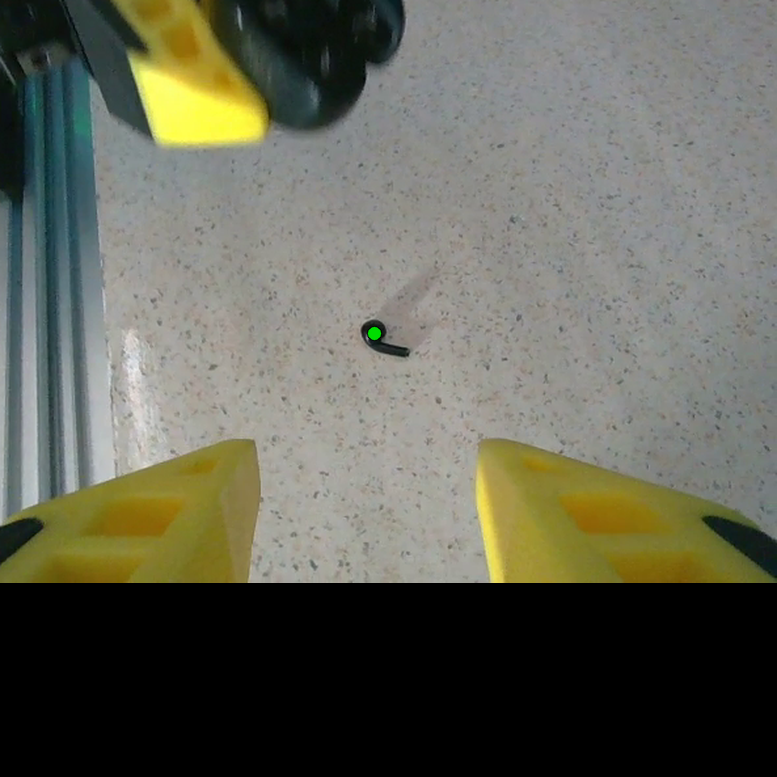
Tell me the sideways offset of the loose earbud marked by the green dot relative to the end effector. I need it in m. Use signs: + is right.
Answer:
+0.006
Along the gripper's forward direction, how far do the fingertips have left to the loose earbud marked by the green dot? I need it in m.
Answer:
0.196
